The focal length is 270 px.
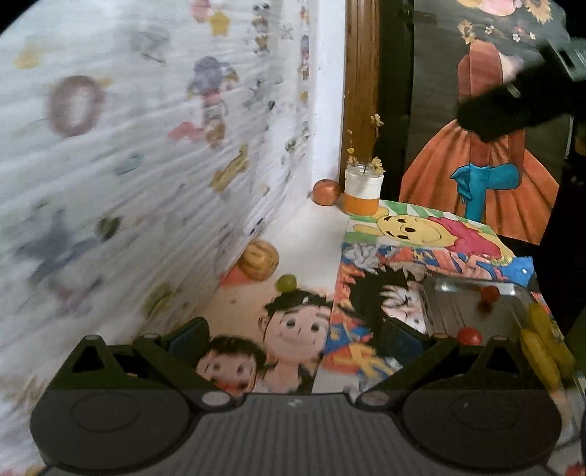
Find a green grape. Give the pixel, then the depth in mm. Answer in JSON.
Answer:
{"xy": [286, 283], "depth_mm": 332}

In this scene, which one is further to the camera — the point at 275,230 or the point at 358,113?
the point at 358,113

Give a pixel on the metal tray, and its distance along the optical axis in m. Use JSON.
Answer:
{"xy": [449, 315], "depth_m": 0.300}

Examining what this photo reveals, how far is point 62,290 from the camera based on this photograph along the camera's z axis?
4.22 inches

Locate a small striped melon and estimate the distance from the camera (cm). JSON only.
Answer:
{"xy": [258, 260], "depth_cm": 33.6}

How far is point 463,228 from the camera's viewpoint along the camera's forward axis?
52.8 cm

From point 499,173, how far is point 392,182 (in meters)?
0.365

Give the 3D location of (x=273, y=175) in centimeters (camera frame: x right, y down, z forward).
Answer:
(-3.0, -10.8, 36.4)

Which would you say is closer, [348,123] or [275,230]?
[275,230]

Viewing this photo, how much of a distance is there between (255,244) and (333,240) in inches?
6.67

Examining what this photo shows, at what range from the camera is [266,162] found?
0.348 metres

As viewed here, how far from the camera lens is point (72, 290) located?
11.3cm

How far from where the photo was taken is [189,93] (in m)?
0.163

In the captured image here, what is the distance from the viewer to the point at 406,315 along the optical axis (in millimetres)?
303

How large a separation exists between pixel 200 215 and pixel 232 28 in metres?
0.176

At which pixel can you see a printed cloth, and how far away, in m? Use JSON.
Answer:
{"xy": [147, 147], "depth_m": 0.144}

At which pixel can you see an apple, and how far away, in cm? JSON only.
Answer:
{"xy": [326, 192], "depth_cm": 57.8}

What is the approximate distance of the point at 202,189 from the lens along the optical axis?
0.212m

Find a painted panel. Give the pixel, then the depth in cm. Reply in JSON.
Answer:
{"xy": [487, 183], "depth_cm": 67.0}

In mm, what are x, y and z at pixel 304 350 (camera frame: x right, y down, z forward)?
(10, 96, 257)

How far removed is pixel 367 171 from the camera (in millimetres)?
507

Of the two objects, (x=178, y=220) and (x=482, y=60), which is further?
(x=482, y=60)

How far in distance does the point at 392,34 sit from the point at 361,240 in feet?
2.106
